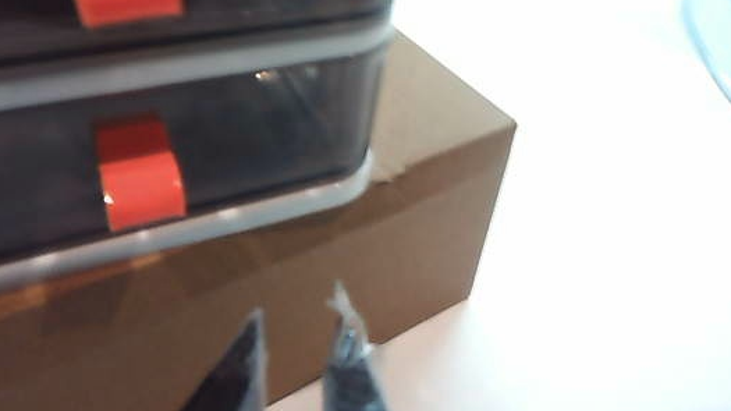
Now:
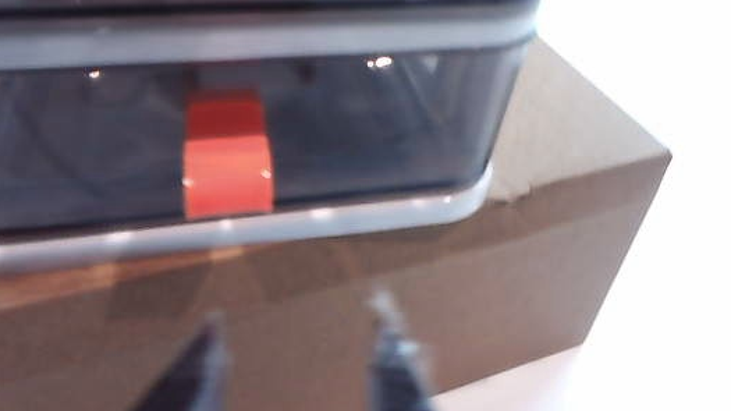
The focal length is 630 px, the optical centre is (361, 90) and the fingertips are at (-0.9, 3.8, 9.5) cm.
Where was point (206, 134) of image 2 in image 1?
[117, 156]
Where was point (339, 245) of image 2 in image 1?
[247, 239]
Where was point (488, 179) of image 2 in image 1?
[369, 164]
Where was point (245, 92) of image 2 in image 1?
[147, 115]
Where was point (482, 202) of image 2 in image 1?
[367, 185]
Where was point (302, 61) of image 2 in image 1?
[197, 83]
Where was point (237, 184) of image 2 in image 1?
[153, 197]
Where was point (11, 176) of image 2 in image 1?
out of view
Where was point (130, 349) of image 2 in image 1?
[66, 359]
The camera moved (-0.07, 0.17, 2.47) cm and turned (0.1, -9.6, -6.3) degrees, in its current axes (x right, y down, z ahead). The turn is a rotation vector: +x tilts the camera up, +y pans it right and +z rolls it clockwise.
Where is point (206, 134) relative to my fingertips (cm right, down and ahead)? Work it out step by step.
Same point in image 1: (117, 156)
Lens distortion: small, but the point shifts too little to triangulate reliably
Depth ≈ 12.5 cm
Right of the camera = (x − centre x) × depth / focal length = (206 − 361) × 12.5 / 630 = -3.1 cm
Down from the camera = (y − centre y) × depth / focal length = (134 − 90) × 12.5 / 630 = 0.9 cm
Offset = (right, down, depth) − fingertips = (-3.1, 0.9, 12.5) − (-0.9, 3.8, 9.5) = (-2.2, -2.9, 3.0) cm
If I closed now, would that point be between the fingertips? no
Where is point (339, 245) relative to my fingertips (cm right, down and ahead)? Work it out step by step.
Same point in image 1: (247, 239)
Lens distortion: small
Without the rotation = (247, 239) rotated by (-0.1, 9.6, 6.3) degrees = (338, 230)
Disparity in y = 230 − 245 = -15 px
Pixels from centre = 230 − 90 = 140 px
Depth = (focal length × move down − pixels from centre × move ahead) / disparity = (630 × 0.17 − 140 × 2.47) / (-15) = (107.1 − 345.8) / (-15) = -238.7 / (-15) = 15.9 cm
Right of the camera = (x − centre x) × depth / focal length = (339 − 361) × 15.9 / 630 = -0.6 cm
Down from the camera = (y − centre y) × depth / focal length = (245 − 90) × 15.9 / 630 = 3.9 cm
Offset = (right, down, depth) − fingertips = (-0.6, 3.9, 15.9) − (-0.9, 3.8, 9.5) = (0.3, 0.1, 6.4) cm
If I closed now, would that point be between the fingertips? no
